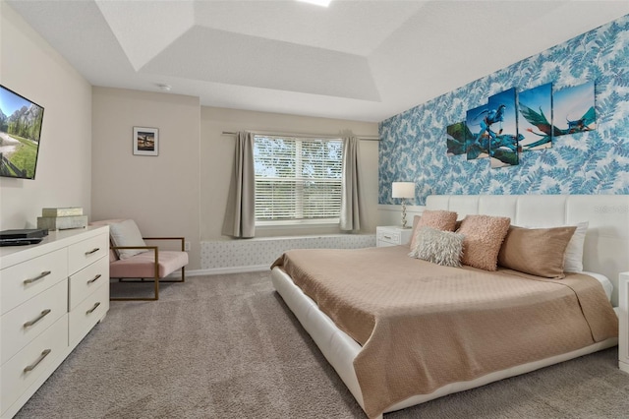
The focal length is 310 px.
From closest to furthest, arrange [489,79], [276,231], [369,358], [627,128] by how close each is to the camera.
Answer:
[369,358], [627,128], [489,79], [276,231]

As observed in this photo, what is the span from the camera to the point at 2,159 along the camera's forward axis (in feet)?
6.61

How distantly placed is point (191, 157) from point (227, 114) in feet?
3.18

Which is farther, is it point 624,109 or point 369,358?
point 624,109

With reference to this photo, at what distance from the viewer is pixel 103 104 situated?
379 cm

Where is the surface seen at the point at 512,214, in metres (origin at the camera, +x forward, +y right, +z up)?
(3.02, 1.94, -0.05)

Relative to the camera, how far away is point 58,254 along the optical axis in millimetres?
1900

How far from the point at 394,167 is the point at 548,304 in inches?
136

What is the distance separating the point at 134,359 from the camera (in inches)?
80.9

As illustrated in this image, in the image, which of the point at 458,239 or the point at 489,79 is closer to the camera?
the point at 458,239

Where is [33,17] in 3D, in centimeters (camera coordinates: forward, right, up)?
(235, -214, 146)

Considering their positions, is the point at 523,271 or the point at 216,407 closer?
the point at 216,407

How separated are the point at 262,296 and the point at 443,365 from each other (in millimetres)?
2194

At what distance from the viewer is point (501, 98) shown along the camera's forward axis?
10.7ft

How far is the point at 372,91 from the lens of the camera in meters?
4.08

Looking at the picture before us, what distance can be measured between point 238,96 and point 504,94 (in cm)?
313

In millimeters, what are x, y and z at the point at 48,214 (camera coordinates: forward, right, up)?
(2412, -2081, -42)

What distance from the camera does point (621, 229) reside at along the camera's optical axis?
89.6 inches

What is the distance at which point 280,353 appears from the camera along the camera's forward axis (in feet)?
7.01

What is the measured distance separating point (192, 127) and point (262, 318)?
2762mm

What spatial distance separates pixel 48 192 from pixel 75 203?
60cm

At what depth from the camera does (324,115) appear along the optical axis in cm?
505

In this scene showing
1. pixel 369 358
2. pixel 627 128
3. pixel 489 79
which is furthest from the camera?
pixel 489 79
